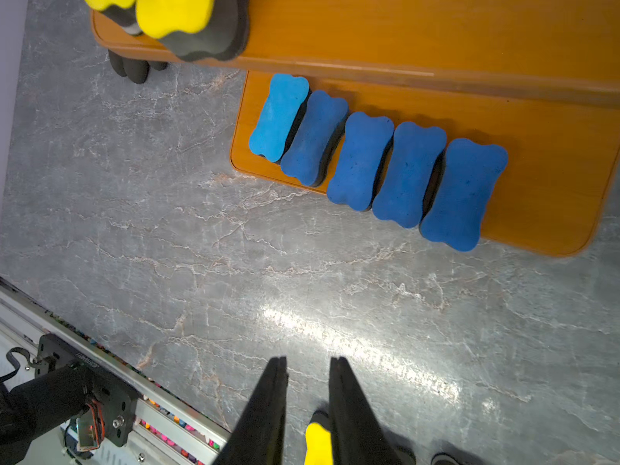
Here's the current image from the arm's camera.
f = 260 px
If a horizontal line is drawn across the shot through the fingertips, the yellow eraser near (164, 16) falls above it.
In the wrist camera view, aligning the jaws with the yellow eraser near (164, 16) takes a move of 54 millimetres to the left and 110 millimetres up.
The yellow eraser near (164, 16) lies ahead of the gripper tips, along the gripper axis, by 57 millimetres.
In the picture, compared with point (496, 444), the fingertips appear higher.
